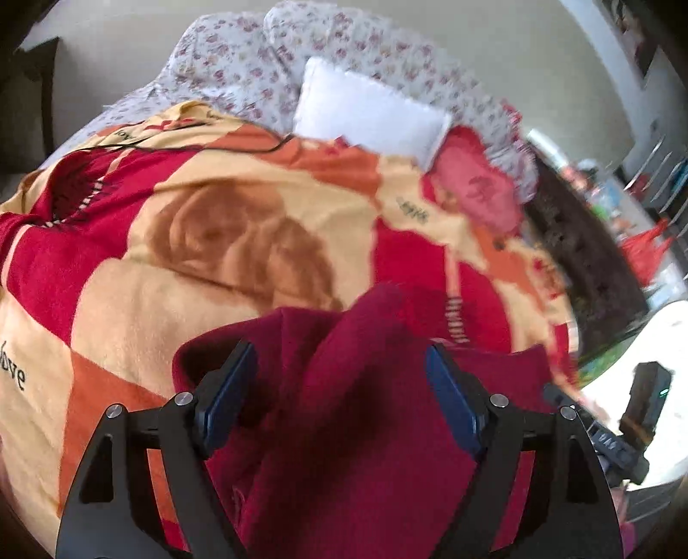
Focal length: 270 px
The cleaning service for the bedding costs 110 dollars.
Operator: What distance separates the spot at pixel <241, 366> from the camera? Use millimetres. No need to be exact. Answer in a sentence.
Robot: That's 91 mm.
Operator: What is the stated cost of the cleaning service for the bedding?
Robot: The stated cost of the cleaning service is 110 dollars.
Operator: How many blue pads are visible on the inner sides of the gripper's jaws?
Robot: There are two blue pads visible.
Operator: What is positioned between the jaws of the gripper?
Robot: A maroon cloth
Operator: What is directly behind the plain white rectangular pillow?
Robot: White fabric with a floral print is directly behind the plain white pillow.
